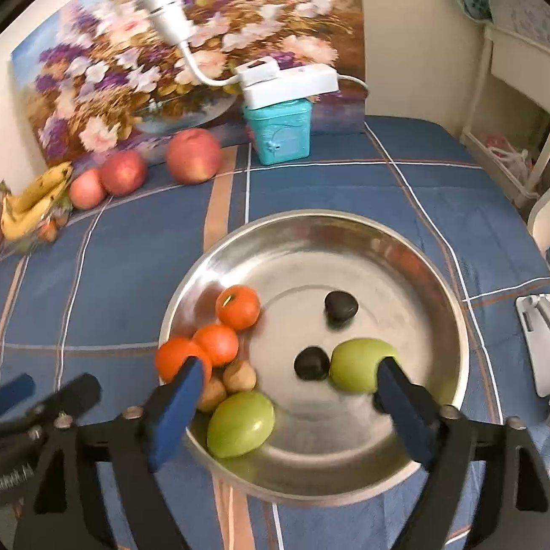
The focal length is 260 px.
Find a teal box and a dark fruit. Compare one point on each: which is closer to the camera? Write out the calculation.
Teal box: at (279, 127), depth ≈ 26.6 cm
Dark fruit: at (312, 363), depth ≈ 17.3 cm
Comparison: 17.3 < 26.6
Closer to the camera: dark fruit
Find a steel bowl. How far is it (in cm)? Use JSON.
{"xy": [331, 451], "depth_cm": 15.7}
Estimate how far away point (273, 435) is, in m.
0.17
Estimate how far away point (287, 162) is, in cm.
31.3
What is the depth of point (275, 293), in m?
0.22
